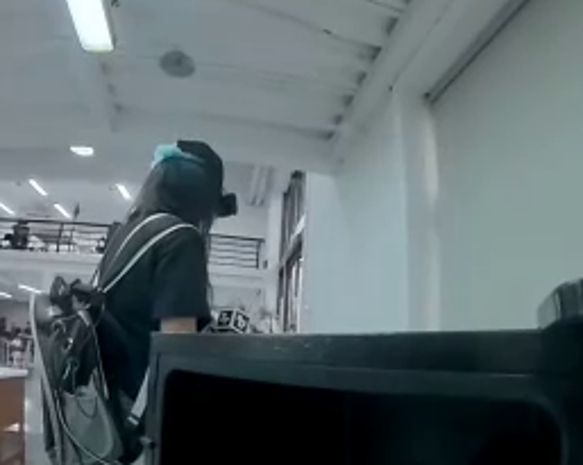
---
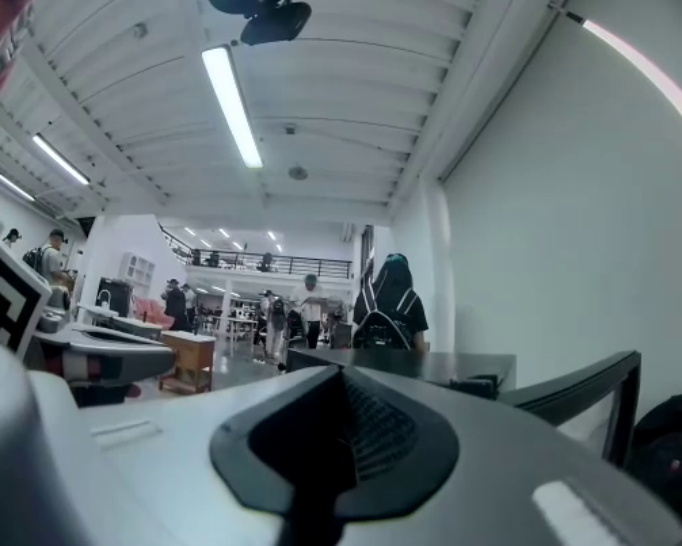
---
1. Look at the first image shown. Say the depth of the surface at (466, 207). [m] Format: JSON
{"answer_m": 1.6}
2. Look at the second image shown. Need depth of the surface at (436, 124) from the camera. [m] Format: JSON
{"answer_m": 1.5}
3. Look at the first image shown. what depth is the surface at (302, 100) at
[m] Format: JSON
{"answer_m": 2.8}
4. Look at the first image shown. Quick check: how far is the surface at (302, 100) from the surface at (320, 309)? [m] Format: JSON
{"answer_m": 1.8}
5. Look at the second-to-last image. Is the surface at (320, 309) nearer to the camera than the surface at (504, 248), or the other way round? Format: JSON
{"answer": "surface at (504, 248)"}
